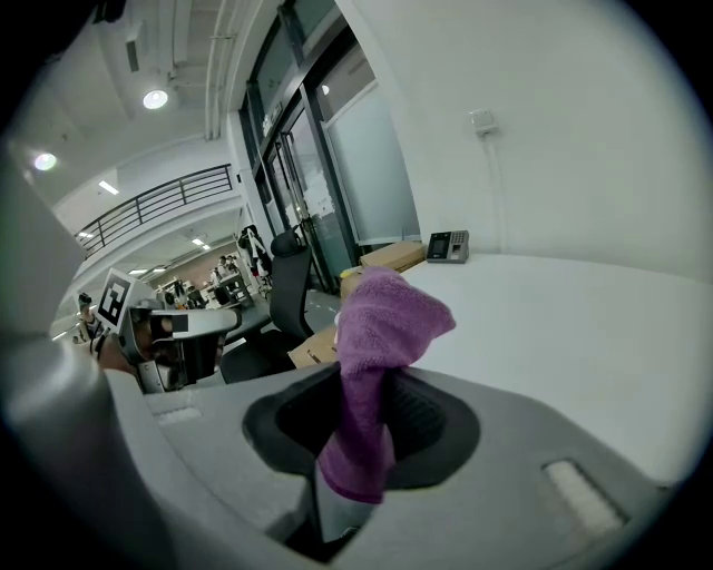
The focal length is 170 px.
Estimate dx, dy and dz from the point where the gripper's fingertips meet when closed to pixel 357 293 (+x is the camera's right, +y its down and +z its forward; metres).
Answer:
(0.006, -0.045, 0.001)

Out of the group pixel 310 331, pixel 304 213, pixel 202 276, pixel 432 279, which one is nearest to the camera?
pixel 432 279

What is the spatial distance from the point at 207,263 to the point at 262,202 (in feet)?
8.897

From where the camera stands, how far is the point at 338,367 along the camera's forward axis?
0.302ft

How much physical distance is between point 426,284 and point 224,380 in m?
1.122

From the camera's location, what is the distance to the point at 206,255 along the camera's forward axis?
12.714ft

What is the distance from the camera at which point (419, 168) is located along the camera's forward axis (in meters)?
0.644

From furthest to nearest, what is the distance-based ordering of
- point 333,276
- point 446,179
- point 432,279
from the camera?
point 333,276 > point 446,179 > point 432,279

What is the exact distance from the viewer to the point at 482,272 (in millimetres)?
464

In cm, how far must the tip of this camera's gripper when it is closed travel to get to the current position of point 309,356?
74.1

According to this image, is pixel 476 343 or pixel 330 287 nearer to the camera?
pixel 476 343

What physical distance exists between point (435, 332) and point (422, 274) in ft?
1.695

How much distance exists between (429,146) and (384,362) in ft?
2.723

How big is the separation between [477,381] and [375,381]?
200 millimetres

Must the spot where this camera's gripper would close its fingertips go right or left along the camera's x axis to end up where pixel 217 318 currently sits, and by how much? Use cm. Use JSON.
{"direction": "left", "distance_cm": 15.0}

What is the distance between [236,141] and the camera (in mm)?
2586

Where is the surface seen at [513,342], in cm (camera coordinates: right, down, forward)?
(25.7, 10.2, 21.6)

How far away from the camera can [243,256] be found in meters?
3.369

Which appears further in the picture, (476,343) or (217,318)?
(476,343)

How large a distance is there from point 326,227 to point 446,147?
1567mm

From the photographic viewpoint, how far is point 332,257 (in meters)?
2.139

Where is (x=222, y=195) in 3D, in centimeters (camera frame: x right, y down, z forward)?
(-331.5, -208.4, 316.8)

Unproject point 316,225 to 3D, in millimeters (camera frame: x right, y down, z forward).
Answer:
(-538, -712, 2058)

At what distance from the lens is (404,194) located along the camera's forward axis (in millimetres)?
1112

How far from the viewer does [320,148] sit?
52.32 inches

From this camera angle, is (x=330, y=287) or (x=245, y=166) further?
(x=245, y=166)

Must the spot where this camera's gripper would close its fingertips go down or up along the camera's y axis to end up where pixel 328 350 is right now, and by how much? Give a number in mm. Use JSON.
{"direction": "down", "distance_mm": 273}
